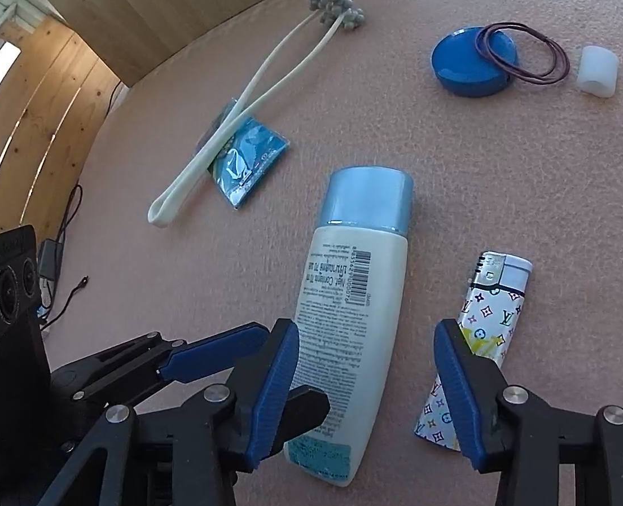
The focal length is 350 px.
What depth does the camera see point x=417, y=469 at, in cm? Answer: Estimated at 12.5 centimeters.
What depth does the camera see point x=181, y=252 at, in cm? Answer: Estimated at 26.5 centimeters.
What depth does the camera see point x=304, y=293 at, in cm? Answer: Estimated at 15.2 centimeters.
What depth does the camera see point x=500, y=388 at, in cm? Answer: Estimated at 7.6 centimeters.
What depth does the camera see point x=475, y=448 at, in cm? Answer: Estimated at 6.4 centimeters.
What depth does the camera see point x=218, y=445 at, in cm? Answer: Estimated at 6.8 centimeters.
